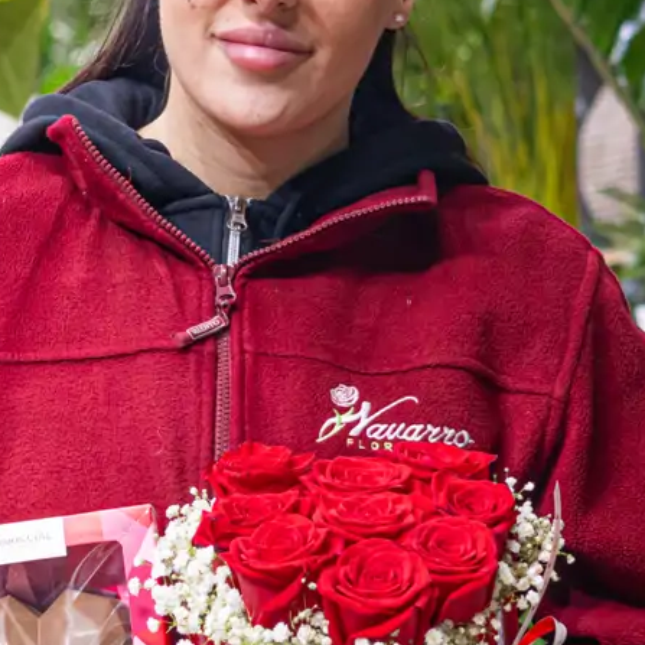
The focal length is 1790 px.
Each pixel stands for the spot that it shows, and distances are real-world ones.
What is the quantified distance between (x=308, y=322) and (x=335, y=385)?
2.0 inches

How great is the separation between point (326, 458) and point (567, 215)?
2377mm

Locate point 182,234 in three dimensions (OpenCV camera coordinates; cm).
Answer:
(-10, -6, 130)

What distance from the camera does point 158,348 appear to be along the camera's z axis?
126 cm

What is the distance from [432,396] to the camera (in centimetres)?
126

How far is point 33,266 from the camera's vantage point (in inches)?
51.1

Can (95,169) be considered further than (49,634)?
Yes

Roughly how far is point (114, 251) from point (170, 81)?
0.17 meters

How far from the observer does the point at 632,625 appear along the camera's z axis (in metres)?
1.28

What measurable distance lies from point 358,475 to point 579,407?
0.90ft

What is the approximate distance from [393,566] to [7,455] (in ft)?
1.17

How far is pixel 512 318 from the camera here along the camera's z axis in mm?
1314

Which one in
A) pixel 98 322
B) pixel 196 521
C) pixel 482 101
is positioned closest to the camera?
pixel 196 521

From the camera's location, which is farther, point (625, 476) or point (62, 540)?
point (625, 476)

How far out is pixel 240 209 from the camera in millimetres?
1328

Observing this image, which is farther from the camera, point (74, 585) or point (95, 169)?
point (95, 169)

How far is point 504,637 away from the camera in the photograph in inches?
41.6

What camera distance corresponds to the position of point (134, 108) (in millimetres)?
1426

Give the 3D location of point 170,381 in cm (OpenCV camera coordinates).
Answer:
(-11, 4, 125)

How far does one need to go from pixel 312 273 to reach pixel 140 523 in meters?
0.29

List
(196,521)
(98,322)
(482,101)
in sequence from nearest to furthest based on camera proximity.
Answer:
(196,521)
(98,322)
(482,101)

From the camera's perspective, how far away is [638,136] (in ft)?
11.0

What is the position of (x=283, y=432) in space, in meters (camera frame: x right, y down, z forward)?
(-0.03, 0.08, 1.25)
